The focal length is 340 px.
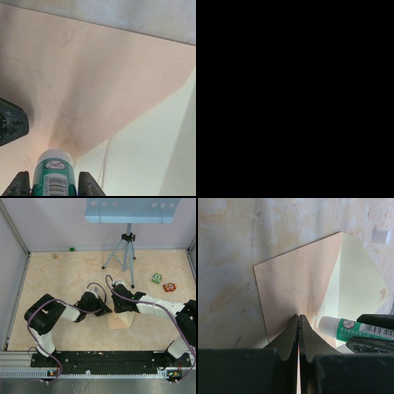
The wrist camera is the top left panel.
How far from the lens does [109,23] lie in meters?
0.17

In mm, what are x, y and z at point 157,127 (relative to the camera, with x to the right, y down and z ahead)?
(31, 16, 185)

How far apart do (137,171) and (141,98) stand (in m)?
0.04

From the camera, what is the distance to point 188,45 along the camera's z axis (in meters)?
0.18

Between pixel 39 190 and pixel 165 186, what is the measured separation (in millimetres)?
91

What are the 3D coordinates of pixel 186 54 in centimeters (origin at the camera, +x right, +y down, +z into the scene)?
(4.3, -2.1, 17.8)

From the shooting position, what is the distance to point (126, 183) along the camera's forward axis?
0.19 meters

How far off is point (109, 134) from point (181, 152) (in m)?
0.04

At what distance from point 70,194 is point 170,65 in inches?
3.46

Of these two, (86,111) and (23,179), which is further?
(86,111)

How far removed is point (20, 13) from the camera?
6.88 inches

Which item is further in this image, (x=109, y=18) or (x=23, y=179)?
(x=109, y=18)

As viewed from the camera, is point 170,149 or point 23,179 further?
point 170,149

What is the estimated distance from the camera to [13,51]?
0.18 metres

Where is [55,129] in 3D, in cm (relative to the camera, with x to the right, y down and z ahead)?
(-2.4, 1.7, 18.6)

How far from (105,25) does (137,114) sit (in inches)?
1.92

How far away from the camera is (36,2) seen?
17.4cm

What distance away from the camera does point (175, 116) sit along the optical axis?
184mm

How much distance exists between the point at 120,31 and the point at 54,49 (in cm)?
3.5

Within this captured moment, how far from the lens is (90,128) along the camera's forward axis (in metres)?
0.19

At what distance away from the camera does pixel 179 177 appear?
0.624 feet
